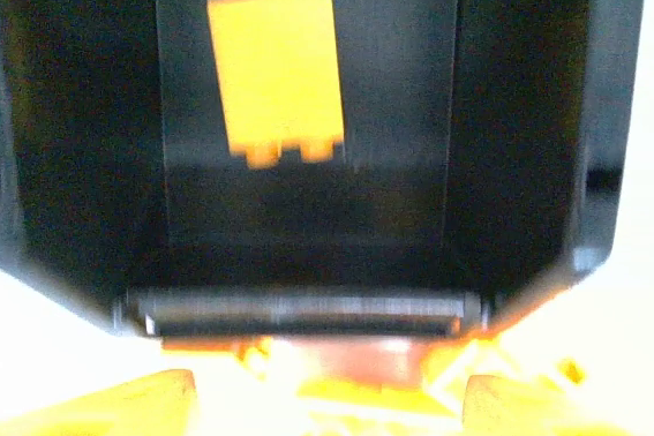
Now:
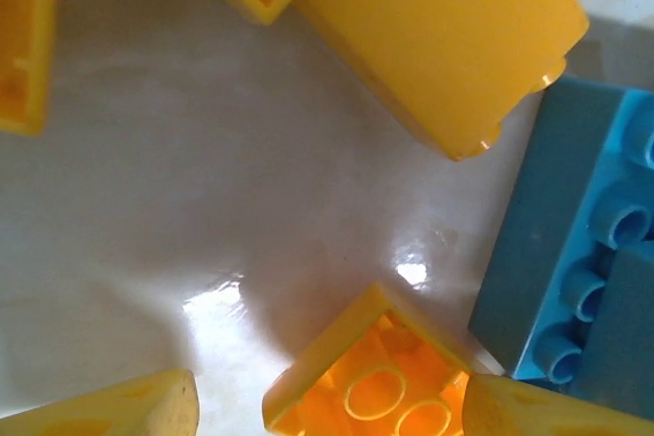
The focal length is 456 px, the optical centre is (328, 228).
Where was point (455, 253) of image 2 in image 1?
out of view
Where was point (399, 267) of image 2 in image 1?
out of view
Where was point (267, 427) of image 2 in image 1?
out of view
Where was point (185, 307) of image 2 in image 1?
out of view
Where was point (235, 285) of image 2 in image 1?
out of view
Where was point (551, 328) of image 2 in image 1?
out of view
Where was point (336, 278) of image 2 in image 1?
out of view
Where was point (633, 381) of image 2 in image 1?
out of view
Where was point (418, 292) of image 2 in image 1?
out of view
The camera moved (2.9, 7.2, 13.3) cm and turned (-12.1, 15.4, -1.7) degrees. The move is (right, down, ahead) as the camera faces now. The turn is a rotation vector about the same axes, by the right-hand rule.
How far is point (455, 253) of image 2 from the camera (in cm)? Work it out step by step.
In image 1: out of view, so can't triangulate
Depth by eye ≈ 10.6 cm
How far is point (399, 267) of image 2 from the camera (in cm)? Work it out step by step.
In image 1: out of view, so can't triangulate
Depth by eye ≈ 10.3 cm
